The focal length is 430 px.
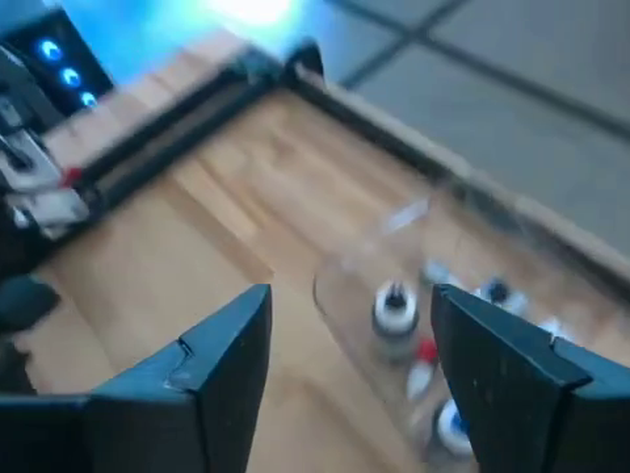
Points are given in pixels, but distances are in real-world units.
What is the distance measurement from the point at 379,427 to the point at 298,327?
11.0 cm

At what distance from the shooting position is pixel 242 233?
0.457 meters

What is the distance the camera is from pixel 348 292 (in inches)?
15.92

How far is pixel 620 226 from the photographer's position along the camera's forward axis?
4.189ft

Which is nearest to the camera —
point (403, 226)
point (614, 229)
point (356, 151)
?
point (403, 226)

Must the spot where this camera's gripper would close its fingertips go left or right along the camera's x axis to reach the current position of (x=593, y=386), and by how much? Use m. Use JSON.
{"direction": "right", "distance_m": 0.026}

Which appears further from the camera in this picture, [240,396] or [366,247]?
[366,247]

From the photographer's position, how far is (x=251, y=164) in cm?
50.6

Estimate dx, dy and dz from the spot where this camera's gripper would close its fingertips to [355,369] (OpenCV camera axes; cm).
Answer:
(2.2, 9.6, 25.8)

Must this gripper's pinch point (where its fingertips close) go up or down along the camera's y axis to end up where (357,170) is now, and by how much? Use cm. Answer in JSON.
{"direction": "up", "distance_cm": 9.2}

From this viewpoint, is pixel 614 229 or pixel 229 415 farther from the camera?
pixel 614 229

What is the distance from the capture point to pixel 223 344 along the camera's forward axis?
0.073m

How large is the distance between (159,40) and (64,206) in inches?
76.47

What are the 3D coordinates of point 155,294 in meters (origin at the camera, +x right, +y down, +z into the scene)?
(-0.162, 0.059, 0.436)

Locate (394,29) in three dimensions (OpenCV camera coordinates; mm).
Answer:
(356, -929, 1904)

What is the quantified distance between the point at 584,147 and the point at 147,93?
143.3cm

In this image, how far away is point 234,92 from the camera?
57.3 cm

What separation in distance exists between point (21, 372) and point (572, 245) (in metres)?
0.448

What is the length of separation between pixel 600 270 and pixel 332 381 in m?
0.252

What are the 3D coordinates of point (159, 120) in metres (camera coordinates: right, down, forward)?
(-0.204, -0.152, 0.561)

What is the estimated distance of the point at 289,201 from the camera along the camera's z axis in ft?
1.539

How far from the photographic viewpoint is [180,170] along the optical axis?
523mm

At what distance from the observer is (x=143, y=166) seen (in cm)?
52.6

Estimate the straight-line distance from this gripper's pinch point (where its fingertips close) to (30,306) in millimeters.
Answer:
281

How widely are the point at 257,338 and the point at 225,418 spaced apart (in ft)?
0.069

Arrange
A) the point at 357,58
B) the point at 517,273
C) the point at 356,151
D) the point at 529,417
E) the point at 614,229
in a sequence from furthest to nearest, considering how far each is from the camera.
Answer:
1. the point at 357,58
2. the point at 614,229
3. the point at 356,151
4. the point at 517,273
5. the point at 529,417

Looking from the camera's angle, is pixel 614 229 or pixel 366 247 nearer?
pixel 366 247
